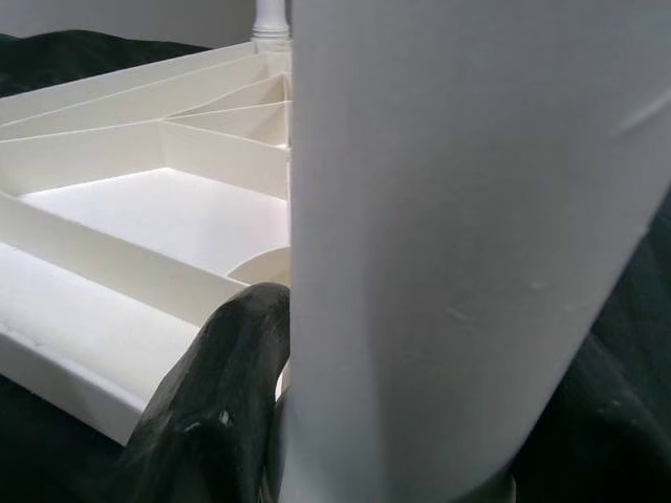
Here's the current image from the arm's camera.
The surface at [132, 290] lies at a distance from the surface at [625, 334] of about 21.7 centimetres.
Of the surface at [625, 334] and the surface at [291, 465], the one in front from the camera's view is the surface at [291, 465].
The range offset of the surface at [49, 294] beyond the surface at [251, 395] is 12.7 centimetres.
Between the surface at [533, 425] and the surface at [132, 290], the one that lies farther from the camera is the surface at [132, 290].
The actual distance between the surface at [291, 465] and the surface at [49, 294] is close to 17.5 centimetres.
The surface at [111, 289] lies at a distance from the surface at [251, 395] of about 16.0 centimetres.
